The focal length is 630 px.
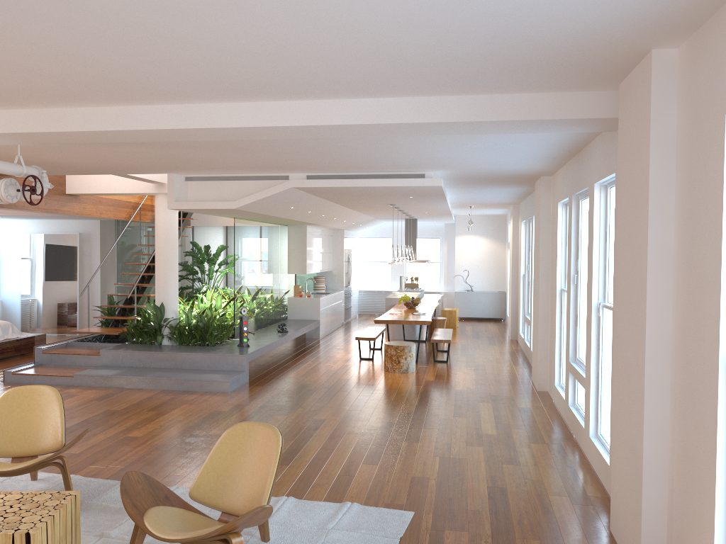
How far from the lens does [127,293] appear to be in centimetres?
1130

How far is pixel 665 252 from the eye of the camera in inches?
127

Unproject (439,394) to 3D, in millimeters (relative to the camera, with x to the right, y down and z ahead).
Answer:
(934, 1508, 7708)

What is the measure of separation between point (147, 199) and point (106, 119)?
7443 millimetres

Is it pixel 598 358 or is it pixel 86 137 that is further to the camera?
pixel 598 358

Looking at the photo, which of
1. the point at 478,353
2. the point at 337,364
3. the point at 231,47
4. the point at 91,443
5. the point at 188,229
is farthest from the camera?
the point at 188,229

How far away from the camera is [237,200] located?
774 centimetres

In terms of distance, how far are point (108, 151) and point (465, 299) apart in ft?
37.5

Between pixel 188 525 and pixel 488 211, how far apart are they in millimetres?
12373

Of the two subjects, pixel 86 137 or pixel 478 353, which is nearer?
pixel 86 137

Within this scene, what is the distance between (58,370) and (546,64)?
24.5 feet

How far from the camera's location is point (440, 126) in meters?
4.36

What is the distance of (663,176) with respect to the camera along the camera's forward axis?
3.22 m

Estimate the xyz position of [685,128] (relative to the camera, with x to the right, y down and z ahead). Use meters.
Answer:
(1.58, -0.70, 3.07)

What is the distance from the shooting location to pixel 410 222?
48.1ft

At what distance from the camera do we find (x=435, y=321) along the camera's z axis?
12.2 meters

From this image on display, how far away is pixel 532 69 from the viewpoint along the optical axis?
11.8ft

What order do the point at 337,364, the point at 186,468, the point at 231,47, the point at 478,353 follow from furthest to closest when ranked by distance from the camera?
the point at 478,353 > the point at 337,364 > the point at 186,468 > the point at 231,47

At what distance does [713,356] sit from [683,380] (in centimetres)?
41

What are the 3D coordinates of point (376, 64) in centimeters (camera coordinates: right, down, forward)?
(7, -116, 350)

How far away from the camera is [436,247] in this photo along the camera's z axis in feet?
57.0

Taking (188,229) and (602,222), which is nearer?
(602,222)

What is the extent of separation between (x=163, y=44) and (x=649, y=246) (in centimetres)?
269
